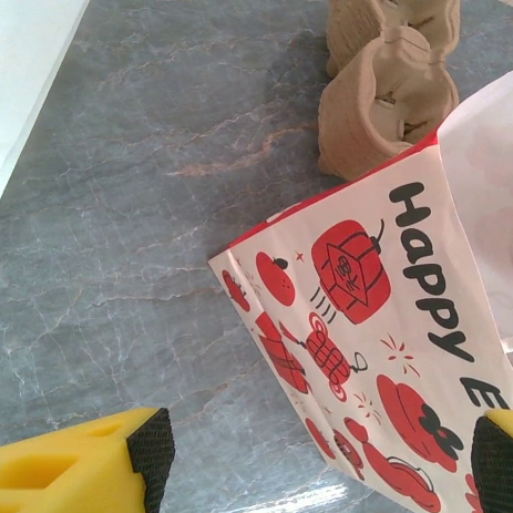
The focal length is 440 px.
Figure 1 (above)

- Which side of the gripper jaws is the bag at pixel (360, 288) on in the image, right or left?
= right
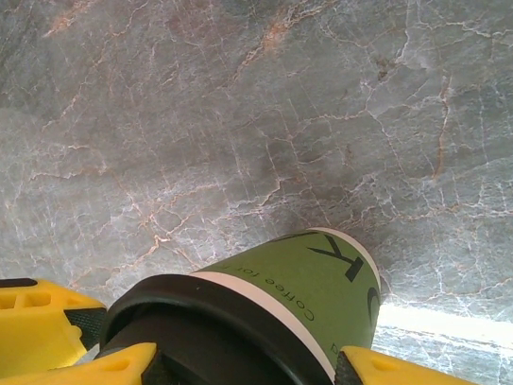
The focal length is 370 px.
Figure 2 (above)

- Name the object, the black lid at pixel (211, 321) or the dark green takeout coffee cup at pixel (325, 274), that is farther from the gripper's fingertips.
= dark green takeout coffee cup
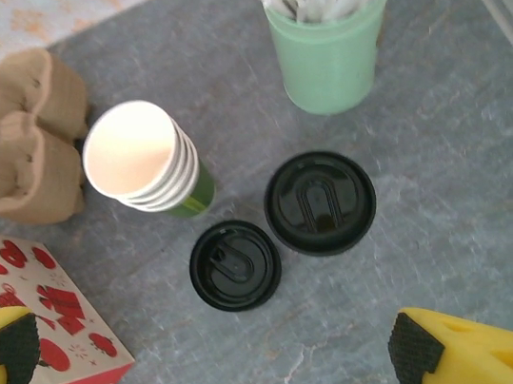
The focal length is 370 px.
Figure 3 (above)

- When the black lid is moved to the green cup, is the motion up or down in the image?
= up
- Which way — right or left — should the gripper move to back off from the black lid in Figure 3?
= left
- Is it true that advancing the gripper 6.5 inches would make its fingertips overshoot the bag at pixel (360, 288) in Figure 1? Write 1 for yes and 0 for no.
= 1
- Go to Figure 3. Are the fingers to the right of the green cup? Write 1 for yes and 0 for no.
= 0
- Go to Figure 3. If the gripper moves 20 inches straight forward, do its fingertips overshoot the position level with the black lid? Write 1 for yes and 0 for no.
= 1
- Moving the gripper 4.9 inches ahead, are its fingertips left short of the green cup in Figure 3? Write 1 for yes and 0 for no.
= 1
